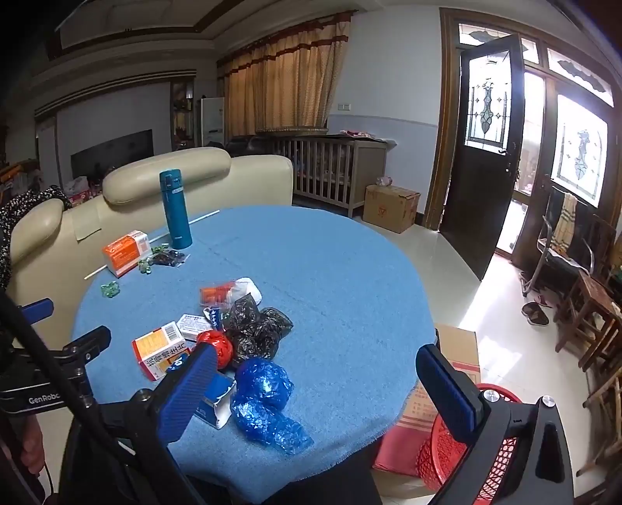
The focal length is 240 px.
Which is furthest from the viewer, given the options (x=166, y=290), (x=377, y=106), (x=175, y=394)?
(x=377, y=106)

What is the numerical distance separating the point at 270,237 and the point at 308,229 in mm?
120

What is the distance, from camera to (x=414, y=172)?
7.254ft

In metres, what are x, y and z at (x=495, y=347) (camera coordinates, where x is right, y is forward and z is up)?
(1.034, 1.038, -0.426)

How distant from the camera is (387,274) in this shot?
523 millimetres

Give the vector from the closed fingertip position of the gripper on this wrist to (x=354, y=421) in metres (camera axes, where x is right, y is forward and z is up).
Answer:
(0.047, 0.121, -0.144)

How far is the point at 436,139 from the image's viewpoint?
6.203ft

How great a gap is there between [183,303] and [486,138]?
220.8 centimetres

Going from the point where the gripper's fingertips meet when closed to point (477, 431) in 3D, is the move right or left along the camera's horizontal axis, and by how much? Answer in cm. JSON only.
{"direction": "right", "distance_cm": 5.2}

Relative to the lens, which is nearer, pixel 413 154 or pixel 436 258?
pixel 436 258

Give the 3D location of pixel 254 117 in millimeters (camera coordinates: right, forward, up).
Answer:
(-989, 3187, 2543)

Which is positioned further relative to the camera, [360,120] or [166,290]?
[360,120]

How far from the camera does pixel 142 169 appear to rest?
0.589 metres

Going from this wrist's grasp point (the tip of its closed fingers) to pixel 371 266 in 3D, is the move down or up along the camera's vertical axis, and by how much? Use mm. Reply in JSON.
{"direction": "up", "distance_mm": 53}

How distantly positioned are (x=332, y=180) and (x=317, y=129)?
2.319 feet

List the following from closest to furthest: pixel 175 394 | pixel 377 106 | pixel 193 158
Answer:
pixel 175 394 < pixel 193 158 < pixel 377 106

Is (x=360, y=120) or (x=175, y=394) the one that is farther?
(x=360, y=120)

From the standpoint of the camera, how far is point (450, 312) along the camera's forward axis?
130.5 cm

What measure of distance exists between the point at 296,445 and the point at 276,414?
4.2cm

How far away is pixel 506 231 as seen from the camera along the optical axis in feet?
6.617

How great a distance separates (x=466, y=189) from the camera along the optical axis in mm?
1772

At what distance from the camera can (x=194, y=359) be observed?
0.090 m

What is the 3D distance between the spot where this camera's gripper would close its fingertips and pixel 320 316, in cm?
27.7

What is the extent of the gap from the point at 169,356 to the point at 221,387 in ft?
0.356

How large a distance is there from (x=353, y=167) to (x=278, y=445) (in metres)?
2.134

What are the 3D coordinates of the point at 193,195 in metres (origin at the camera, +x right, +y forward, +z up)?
(-0.456, 0.781, 0.292)

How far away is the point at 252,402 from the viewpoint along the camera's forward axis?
21.7 cm
